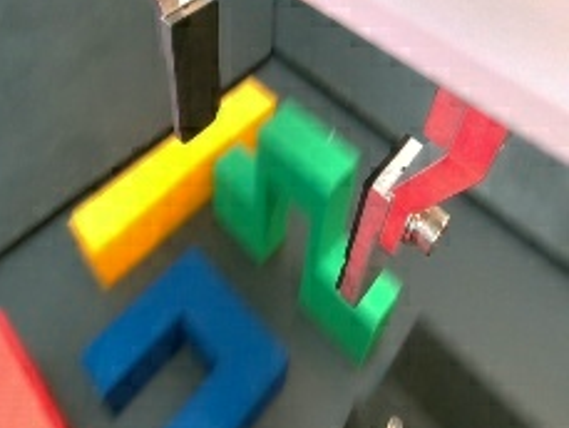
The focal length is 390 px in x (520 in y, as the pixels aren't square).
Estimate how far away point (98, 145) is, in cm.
36.3
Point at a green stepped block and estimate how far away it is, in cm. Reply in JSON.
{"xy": [301, 162], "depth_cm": 23.9}
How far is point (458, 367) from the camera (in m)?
0.247
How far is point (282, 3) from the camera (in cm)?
46.2
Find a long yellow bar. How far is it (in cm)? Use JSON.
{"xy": [118, 227], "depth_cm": 29.7}
